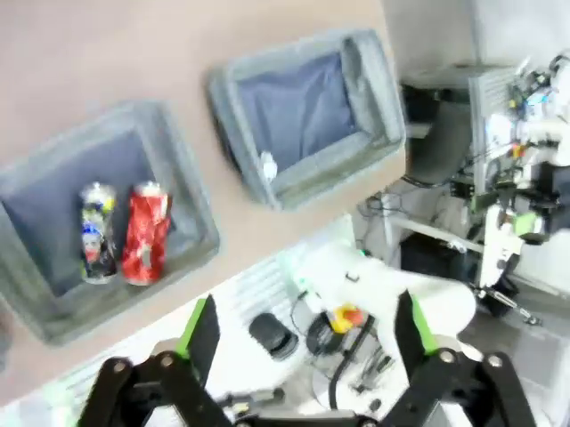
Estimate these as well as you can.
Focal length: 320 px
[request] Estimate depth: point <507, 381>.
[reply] 7.3 centimetres.
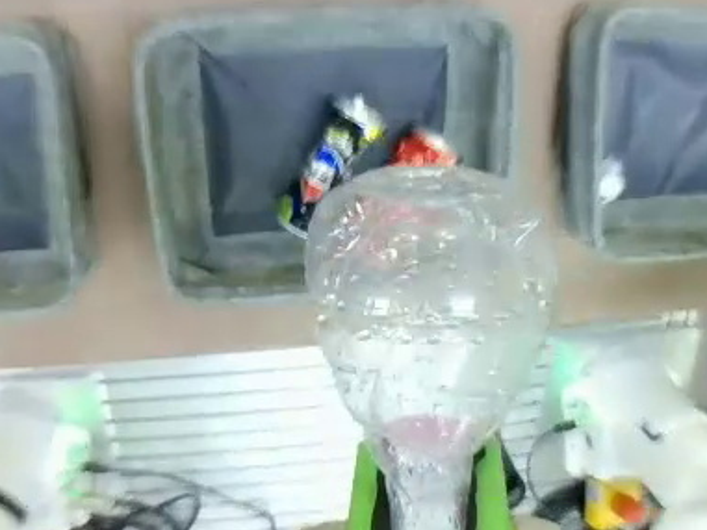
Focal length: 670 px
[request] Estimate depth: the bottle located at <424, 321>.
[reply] 11.4 centimetres.
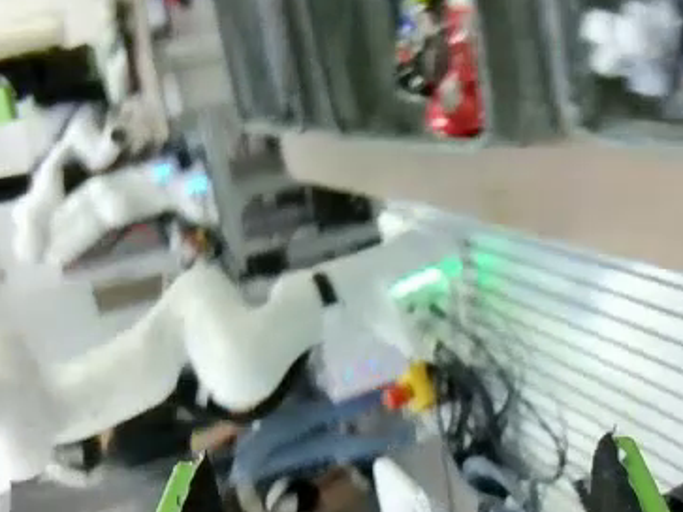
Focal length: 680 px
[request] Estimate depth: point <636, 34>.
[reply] 34.8 centimetres.
